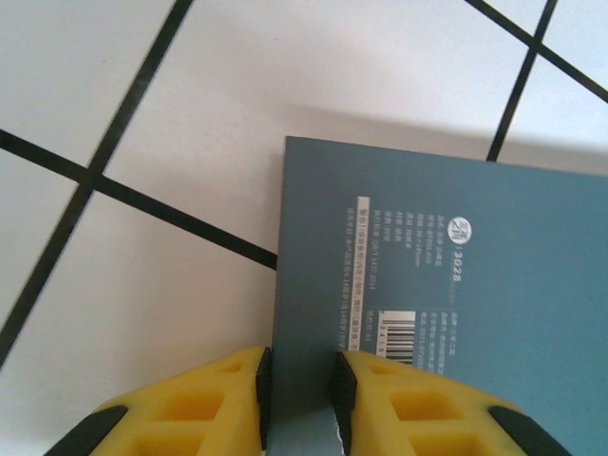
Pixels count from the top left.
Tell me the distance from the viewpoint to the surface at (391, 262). Roughly 9.5 cm.
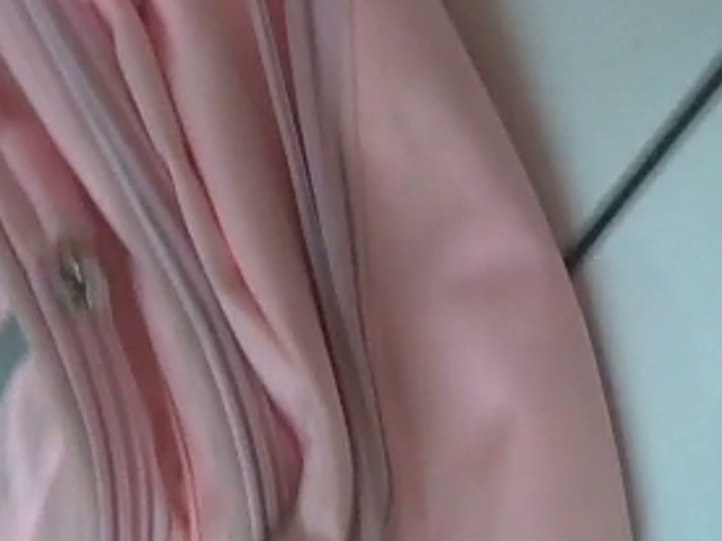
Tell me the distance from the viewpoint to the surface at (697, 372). Roughly 17.2 cm.
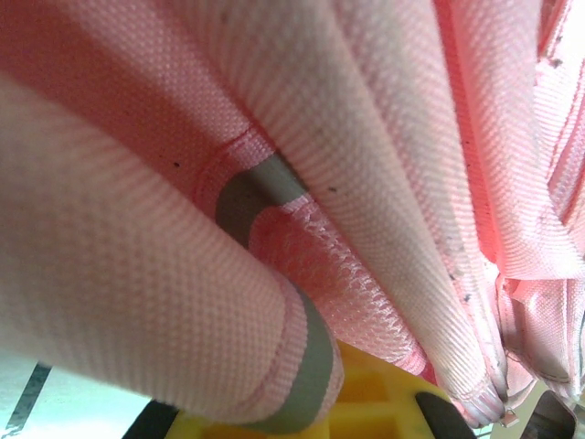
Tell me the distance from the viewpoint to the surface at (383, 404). Roughly 6.0 cm.
